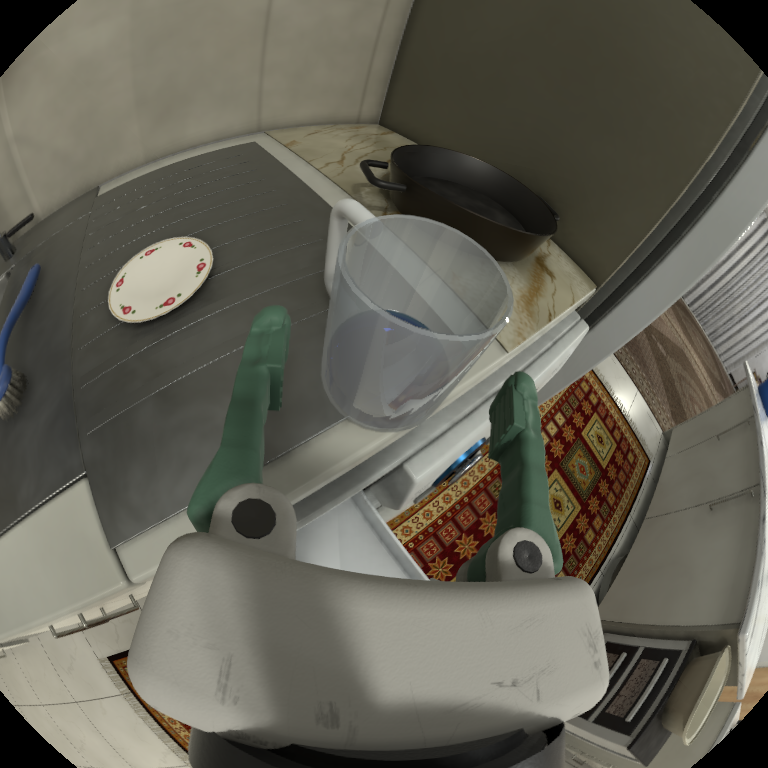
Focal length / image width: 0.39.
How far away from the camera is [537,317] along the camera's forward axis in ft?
0.98

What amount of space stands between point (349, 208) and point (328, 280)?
69mm

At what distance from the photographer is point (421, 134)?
49.8cm

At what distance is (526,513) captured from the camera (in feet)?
0.24

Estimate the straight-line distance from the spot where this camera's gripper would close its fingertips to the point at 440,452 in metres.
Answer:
0.15

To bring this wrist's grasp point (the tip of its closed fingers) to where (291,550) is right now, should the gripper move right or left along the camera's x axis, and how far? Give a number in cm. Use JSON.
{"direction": "left", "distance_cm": 2.5}

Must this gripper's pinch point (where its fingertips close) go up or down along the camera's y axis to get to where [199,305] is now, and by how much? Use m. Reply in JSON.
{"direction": "up", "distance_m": 0.058}

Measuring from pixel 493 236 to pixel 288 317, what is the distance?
10.56 inches

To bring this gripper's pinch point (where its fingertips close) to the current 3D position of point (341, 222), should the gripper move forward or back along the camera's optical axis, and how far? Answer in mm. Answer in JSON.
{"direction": "forward", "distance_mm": 26}

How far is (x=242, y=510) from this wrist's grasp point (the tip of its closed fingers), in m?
0.10

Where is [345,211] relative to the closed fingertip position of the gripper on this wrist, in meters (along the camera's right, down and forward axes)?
(-0.029, -0.087, 0.011)

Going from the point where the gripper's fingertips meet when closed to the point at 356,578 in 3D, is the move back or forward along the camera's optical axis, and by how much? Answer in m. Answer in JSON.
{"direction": "back", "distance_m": 0.096}

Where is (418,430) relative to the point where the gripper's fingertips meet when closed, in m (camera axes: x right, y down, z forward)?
(0.024, 0.051, 0.126)

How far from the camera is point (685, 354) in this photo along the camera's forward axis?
240.5 centimetres

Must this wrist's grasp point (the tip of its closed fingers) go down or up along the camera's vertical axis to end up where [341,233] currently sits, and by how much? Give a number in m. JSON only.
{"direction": "up", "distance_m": 0.085}

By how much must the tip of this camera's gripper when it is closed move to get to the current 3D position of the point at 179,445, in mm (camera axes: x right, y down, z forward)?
(-144, 51, 28)

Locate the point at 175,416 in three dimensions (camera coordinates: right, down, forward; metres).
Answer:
(-0.146, 0.023, 0.171)

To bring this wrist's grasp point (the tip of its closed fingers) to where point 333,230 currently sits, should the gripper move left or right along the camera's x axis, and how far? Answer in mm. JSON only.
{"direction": "left", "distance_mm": 39}

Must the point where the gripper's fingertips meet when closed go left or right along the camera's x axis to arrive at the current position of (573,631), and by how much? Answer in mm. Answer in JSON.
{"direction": "right", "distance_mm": 28}

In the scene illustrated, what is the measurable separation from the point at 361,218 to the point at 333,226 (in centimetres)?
3.2
